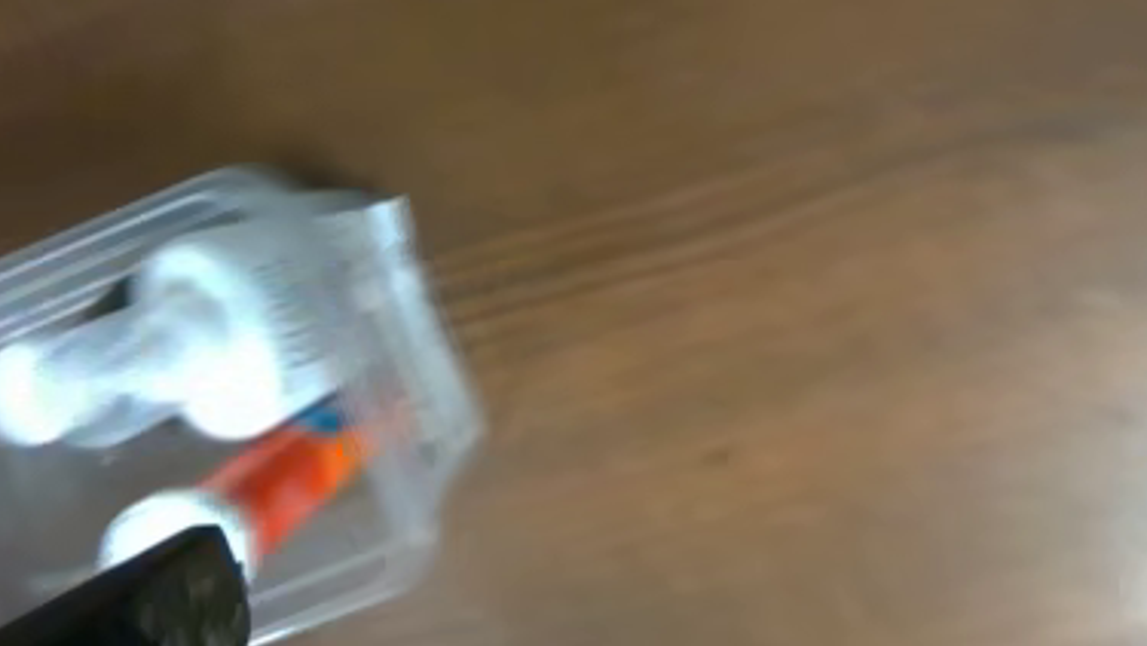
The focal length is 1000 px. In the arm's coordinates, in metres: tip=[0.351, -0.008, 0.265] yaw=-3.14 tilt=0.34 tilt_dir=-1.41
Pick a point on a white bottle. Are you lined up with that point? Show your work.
White bottle: pixel (209, 356)
Where the gripper would land: (766, 248)
Gap right in the image ≈ -0.151 m
Gap up in the image ≈ -0.020 m
Image right, in the arm's axes = (cos(yaw), sin(yaw)) = (cos(-3.14), sin(-3.14)) = (-1.000, -0.002)
Image up, in the arm's axes = (-sin(yaw), cos(yaw)) = (0.002, -1.000)
Move = gap right * image right + gap up * image up = -0.151 * (-1.000, -0.002) + (-0.020) * (0.002, -1.000) = (0.151, 0.020) m
New position = tip + move = (0.351, -0.008) + (0.151, 0.020) = (0.502, 0.012) m
Distance to move = sqrt(0.151^2 + 0.020^2) = 0.152 m
Lined up (within 0.02 m)? 0.152 >= 0.02, so no
